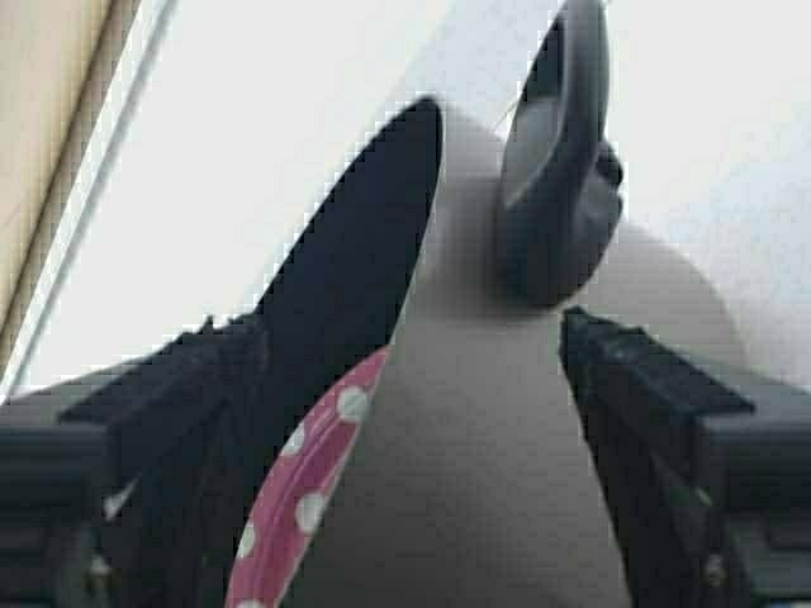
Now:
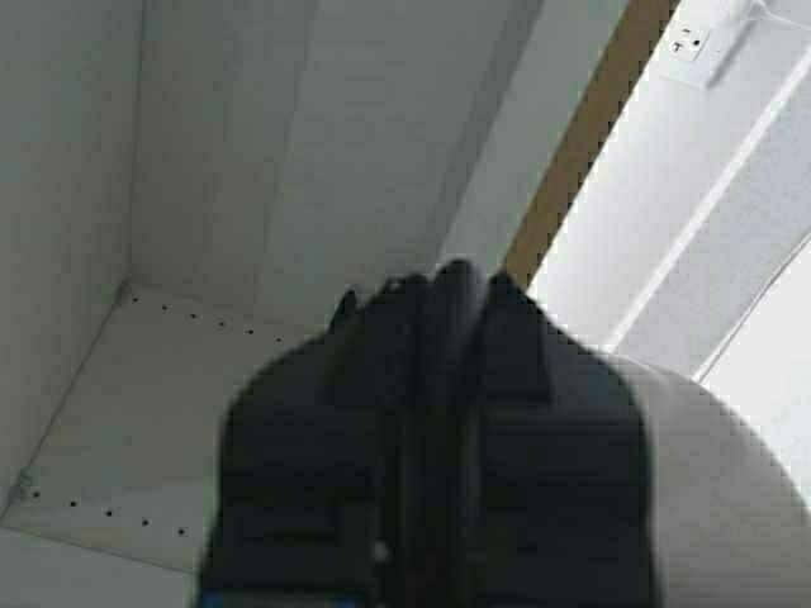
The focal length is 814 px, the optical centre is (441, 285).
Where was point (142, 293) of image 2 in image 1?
out of view
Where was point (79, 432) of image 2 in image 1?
out of view
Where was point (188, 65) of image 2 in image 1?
out of view
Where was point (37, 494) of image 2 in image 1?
out of view
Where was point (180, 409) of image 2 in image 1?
out of view
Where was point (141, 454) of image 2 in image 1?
out of view
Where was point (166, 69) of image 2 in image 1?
out of view
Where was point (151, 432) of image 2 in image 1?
out of view
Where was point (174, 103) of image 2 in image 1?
out of view
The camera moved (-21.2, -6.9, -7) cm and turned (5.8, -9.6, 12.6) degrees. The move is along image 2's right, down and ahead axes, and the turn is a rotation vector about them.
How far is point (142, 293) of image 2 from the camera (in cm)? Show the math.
Match in image 1: out of view, so can't triangulate
Depth ≈ 89.3 cm
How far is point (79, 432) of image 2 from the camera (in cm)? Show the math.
Match in image 1: out of view, so can't triangulate
Depth ≈ 76.2 cm
